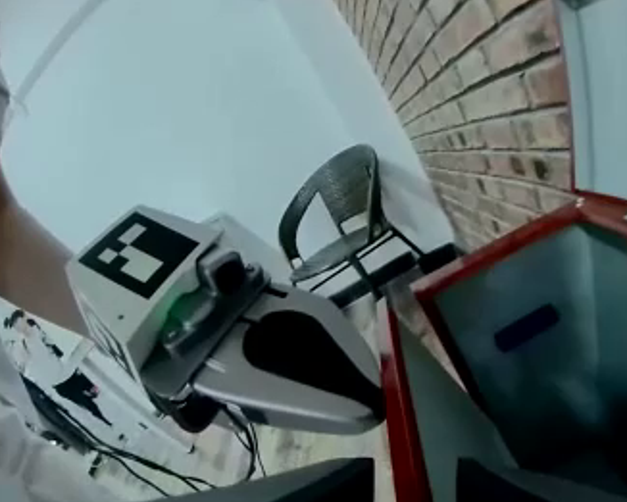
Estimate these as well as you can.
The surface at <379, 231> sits 967 millimeters from the camera.
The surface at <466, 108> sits 502 millimeters from the camera.
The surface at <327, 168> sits 1283 millimeters from the camera.
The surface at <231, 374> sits 154 millimeters from the camera.
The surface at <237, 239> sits 1540 millimeters from the camera.
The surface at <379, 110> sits 1161 millimeters from the camera.
